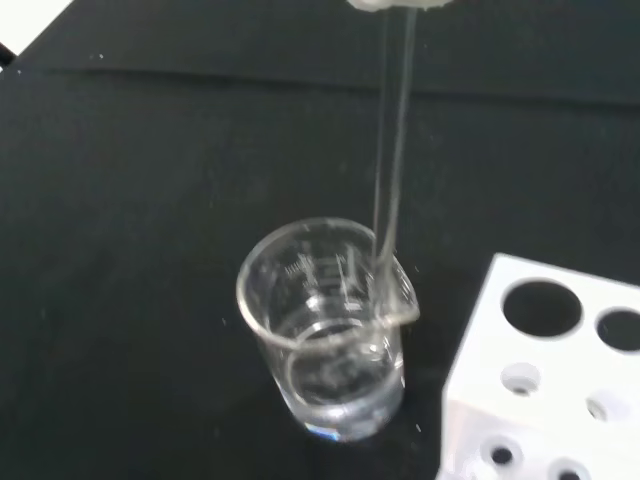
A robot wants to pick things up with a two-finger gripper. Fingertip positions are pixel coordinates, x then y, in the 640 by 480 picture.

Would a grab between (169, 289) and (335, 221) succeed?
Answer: No

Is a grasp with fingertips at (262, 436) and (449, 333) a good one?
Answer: No

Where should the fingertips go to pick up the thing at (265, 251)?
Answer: [[232, 342], [426, 292]]

